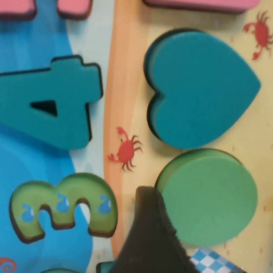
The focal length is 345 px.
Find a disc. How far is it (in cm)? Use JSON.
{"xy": [207, 196], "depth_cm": 11.6}
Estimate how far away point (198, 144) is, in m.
0.11
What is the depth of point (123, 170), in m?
0.12
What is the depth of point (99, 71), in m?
0.11
